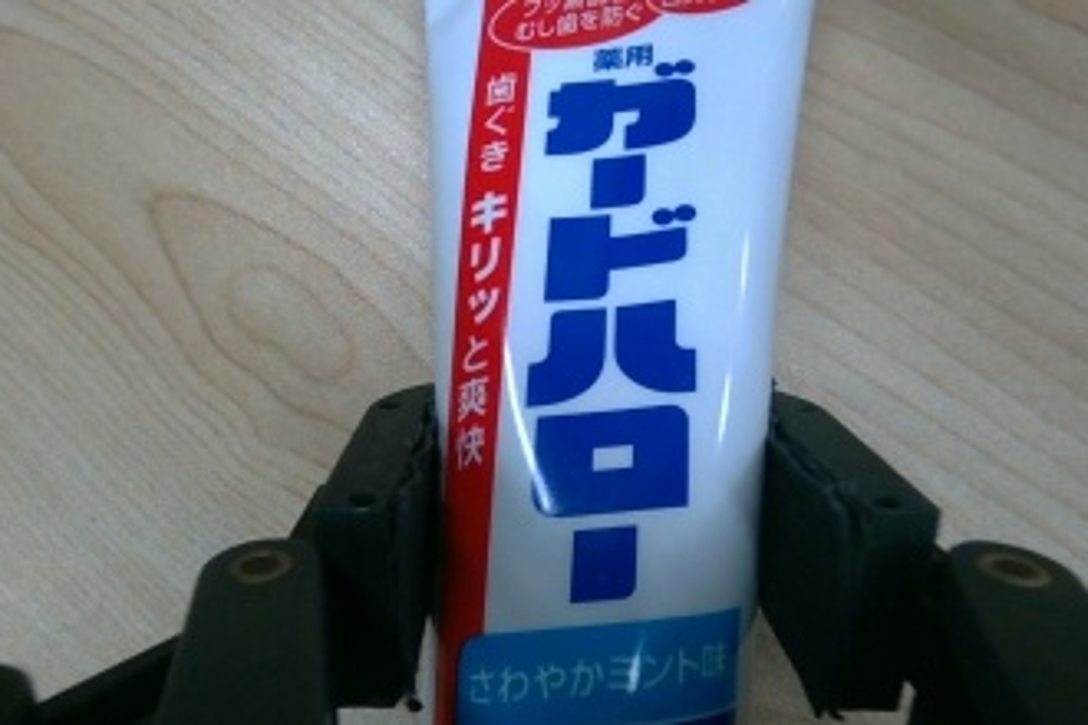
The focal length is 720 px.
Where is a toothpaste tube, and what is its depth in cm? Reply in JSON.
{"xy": [618, 103], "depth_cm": 9.6}
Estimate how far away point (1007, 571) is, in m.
0.063
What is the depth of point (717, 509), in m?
0.072
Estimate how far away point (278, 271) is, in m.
0.118
